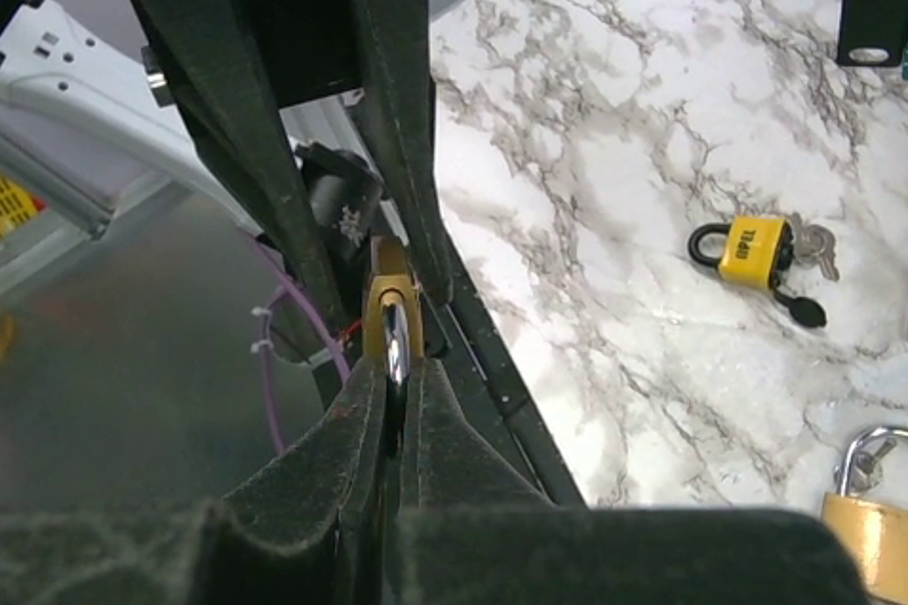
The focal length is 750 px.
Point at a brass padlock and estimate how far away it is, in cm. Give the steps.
Pixel: (907, 552)
Edges: (885, 599), (897, 427)
Size in pixels = sqrt((897 - 885)^2 + (599 - 427)^2) = 172 px
True size: about 9.9 cm
Depth = focal length * true size / size in pixels = 750 * 9.9 / 172 = 43.2 cm
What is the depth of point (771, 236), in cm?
49.7
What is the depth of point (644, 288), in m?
0.547
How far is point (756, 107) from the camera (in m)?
0.580
